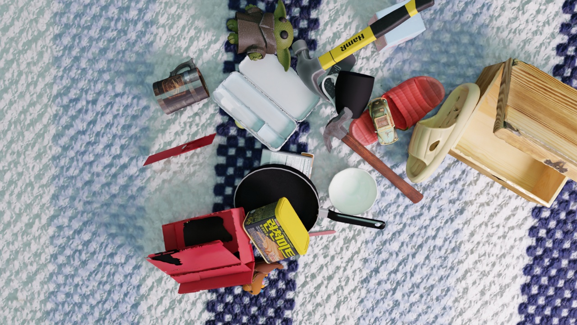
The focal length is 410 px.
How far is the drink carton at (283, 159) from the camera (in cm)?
100.3
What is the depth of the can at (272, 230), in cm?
95.2
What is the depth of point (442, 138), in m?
0.915
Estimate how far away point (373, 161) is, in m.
0.982
